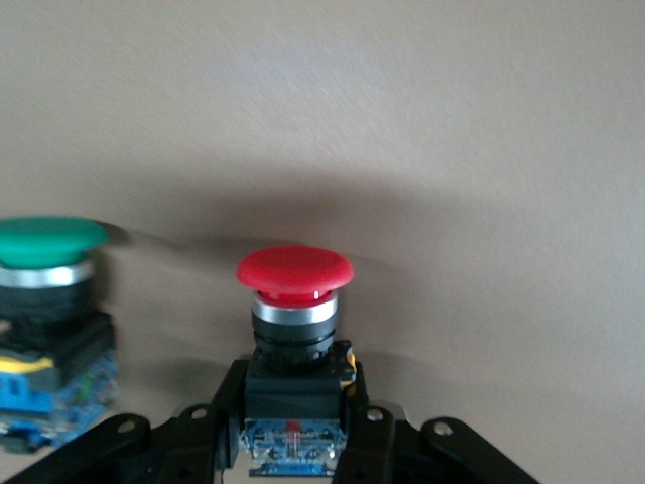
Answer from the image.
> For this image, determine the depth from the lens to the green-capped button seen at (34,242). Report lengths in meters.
Around 0.118 m
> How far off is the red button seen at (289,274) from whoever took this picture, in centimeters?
Around 12.1 cm
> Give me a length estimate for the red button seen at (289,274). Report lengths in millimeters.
Around 37 mm
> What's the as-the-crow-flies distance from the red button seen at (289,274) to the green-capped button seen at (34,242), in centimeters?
Around 7.9 cm
